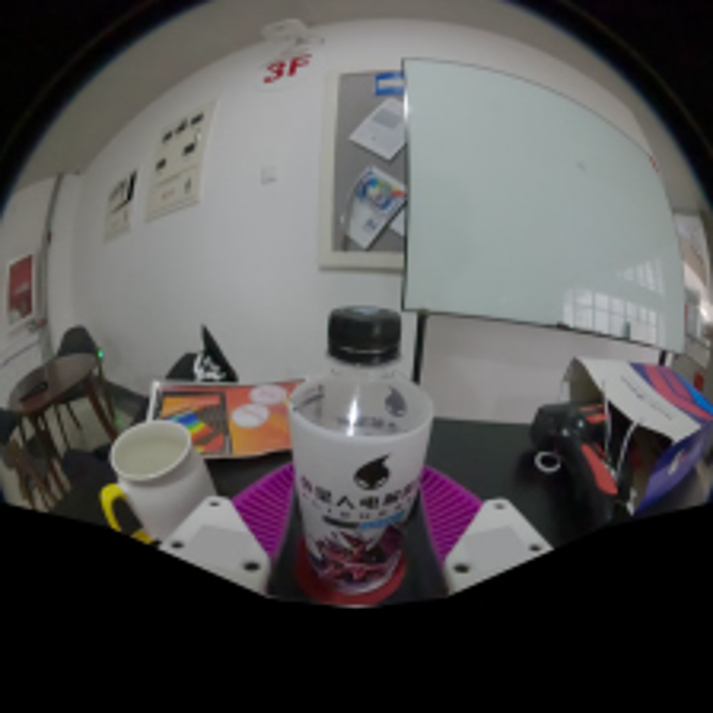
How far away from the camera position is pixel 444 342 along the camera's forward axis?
1.090 metres

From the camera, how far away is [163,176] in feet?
3.571

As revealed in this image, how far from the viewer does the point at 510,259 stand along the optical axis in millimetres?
570

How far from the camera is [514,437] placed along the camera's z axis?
340mm

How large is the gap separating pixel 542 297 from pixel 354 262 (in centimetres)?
71.5

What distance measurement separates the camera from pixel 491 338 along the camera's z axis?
104.0cm

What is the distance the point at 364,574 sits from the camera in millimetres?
129

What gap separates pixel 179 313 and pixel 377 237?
1.175m

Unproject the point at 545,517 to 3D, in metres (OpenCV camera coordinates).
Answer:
(0.195, 0.167, 0.196)

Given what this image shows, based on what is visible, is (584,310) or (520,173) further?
(584,310)

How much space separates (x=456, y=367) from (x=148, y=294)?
6.040 ft

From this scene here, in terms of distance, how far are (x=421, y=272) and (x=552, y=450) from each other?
0.486m

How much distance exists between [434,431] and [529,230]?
1.816 ft

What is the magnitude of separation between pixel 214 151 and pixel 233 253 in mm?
633

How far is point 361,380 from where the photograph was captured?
106mm

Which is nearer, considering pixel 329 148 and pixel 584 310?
pixel 584 310

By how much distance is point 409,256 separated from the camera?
2.045ft

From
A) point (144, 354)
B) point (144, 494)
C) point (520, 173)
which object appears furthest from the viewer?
point (144, 354)

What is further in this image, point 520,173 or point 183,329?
point 183,329

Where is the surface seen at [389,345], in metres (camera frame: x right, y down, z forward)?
(0.012, -0.004, 0.101)

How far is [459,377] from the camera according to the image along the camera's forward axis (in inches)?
44.25

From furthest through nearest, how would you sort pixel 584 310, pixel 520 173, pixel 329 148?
pixel 329 148 → pixel 584 310 → pixel 520 173

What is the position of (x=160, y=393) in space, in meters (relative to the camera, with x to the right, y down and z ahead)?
(-0.328, 0.063, 0.377)
